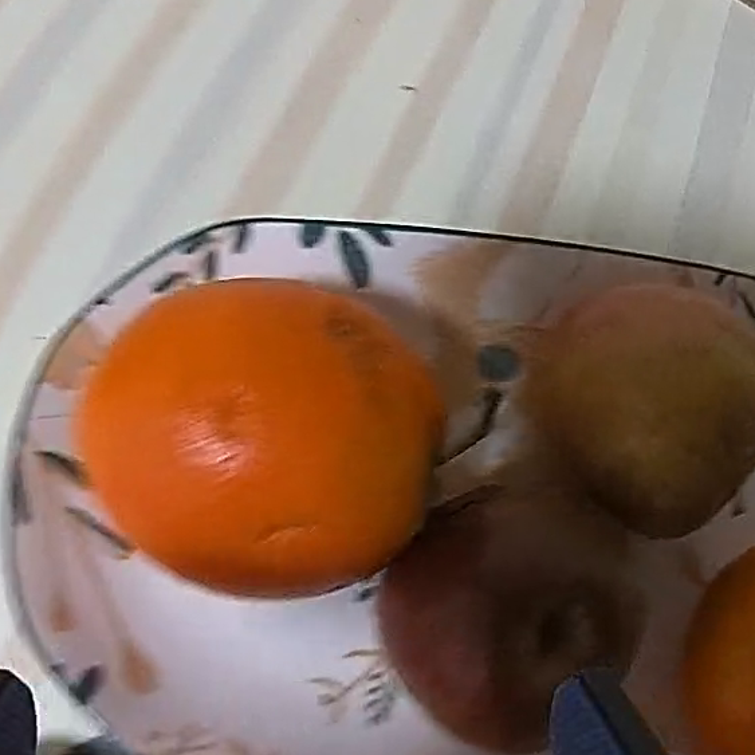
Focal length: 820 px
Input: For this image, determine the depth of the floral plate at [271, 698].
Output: 21.9 cm.
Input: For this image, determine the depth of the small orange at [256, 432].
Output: 16.1 cm.
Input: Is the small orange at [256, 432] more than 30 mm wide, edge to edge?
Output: Yes.
